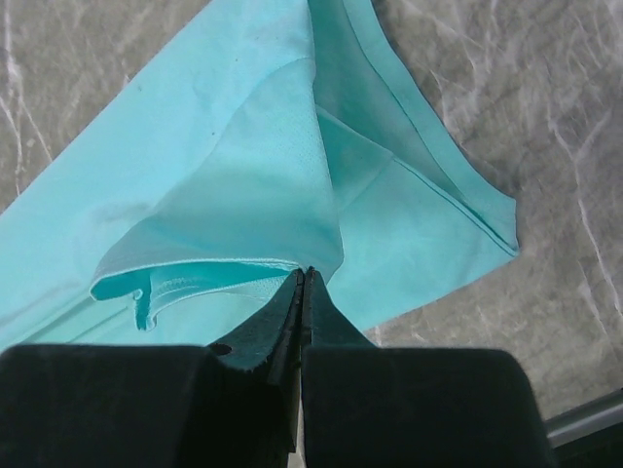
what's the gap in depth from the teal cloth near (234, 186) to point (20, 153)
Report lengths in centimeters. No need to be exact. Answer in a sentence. Measured from the camera, point (20, 153) sits behind the teal cloth near (234, 186) by 10 cm.
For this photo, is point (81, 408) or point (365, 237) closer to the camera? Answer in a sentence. In this photo, of point (81, 408) and point (365, 237), the one closer to the camera is point (81, 408).
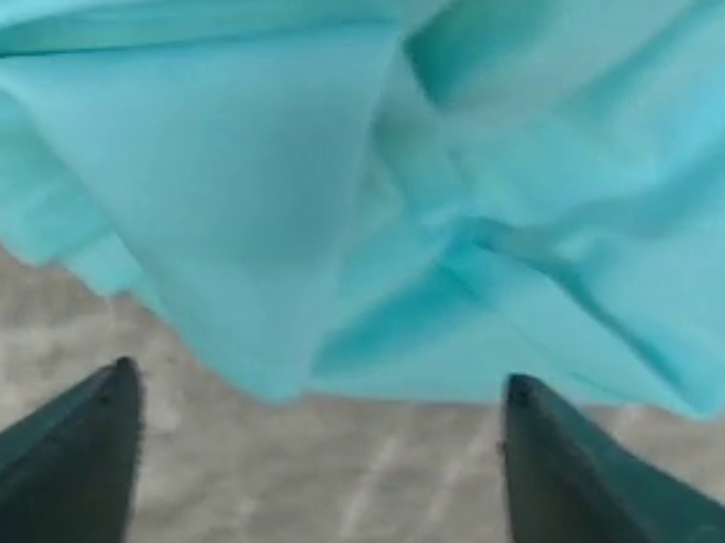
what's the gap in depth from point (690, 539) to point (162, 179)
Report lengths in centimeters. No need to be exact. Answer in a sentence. Measured from the camera, point (162, 179) sits behind point (690, 539) by 12 cm.
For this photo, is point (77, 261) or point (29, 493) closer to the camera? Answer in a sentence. In this photo, of point (77, 261) and point (29, 493), the one closer to the camera is point (29, 493).
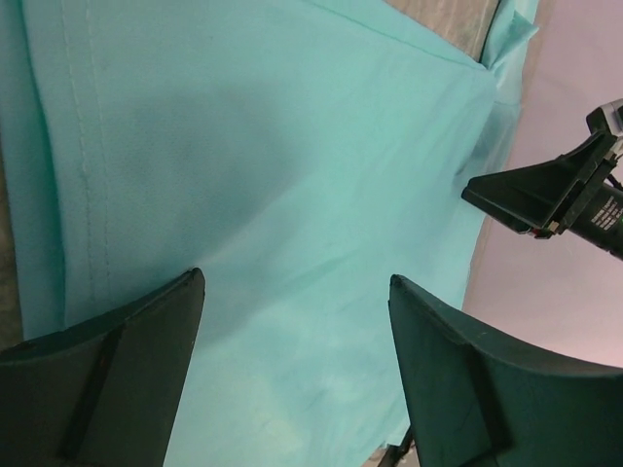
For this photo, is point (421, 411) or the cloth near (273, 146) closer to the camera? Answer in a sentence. In this photo, of point (421, 411) and the cloth near (273, 146), the one closer to the camera is point (421, 411).
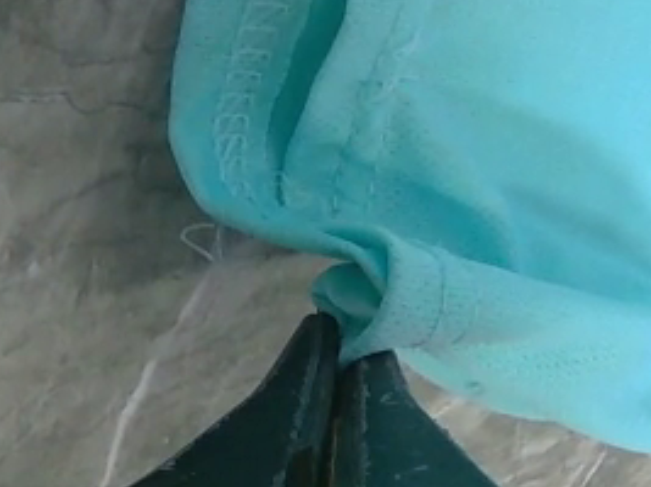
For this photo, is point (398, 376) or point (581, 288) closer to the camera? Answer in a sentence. In this photo, of point (398, 376) and point (581, 288), the one closer to the camera is point (398, 376).
